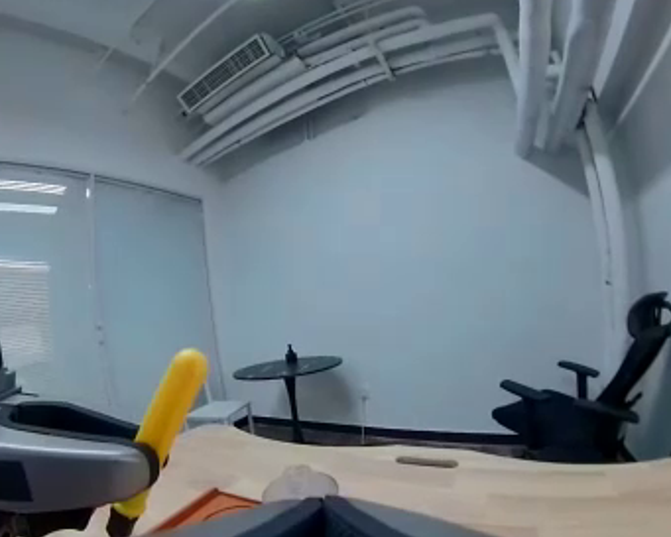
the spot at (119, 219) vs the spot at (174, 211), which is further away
The spot at (174, 211).

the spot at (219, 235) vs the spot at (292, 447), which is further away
The spot at (219, 235).

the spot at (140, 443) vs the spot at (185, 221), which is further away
The spot at (185, 221).

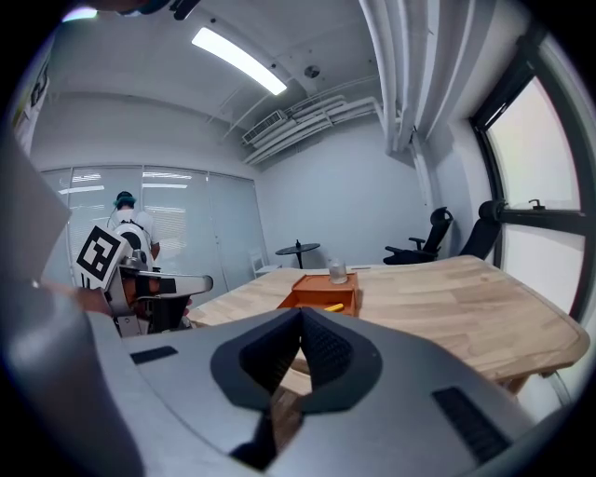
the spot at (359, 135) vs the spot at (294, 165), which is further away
The spot at (294, 165).

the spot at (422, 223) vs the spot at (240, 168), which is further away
The spot at (240, 168).

